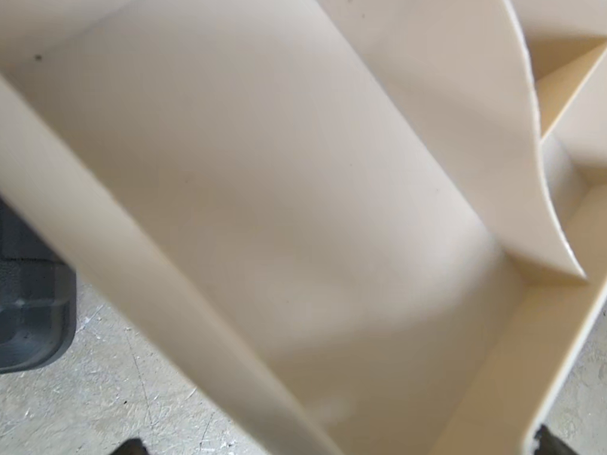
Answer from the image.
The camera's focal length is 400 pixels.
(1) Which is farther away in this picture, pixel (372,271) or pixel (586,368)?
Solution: pixel (586,368)
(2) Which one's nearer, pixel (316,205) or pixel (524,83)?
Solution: pixel (524,83)
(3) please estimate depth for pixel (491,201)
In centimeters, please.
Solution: 12.3 centimetres
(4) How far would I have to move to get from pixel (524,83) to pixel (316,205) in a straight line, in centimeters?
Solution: 6.0 centimetres
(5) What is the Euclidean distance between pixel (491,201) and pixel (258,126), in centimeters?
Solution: 7.5 centimetres
